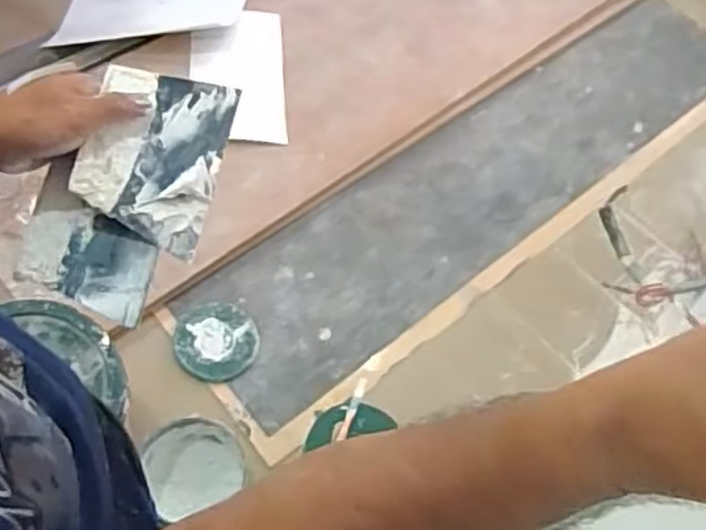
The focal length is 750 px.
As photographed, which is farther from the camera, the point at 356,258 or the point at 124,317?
the point at 356,258

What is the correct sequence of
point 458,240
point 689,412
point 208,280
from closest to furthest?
1. point 689,412
2. point 208,280
3. point 458,240

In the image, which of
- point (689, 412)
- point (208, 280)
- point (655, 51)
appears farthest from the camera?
point (655, 51)

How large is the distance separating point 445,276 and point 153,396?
0.666 m

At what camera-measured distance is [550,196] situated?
5.946ft

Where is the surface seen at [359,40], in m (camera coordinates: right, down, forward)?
(0.012, -0.584, 1.922)

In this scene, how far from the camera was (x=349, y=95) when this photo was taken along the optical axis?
6.035 ft

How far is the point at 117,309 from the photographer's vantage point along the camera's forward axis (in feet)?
1.698

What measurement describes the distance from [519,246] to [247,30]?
85.0cm

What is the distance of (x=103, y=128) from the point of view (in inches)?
20.30

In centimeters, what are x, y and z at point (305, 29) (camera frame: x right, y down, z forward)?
(-12.6, -60.9, 189.7)

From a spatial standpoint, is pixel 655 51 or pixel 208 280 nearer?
pixel 208 280

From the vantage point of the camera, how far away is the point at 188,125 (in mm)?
552

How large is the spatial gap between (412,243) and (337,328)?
28.5 centimetres

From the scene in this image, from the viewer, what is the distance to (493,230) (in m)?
1.741

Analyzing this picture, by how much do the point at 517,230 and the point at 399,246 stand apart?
28.7 cm

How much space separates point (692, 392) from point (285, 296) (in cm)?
136.6

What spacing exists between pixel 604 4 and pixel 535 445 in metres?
2.087

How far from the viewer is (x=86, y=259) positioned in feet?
1.722

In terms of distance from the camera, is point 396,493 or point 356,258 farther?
point 356,258

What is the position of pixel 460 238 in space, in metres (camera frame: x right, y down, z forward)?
(0.234, -0.064, 1.727)

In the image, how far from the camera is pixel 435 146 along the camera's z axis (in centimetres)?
185.8

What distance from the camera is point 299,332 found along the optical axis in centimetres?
155.8
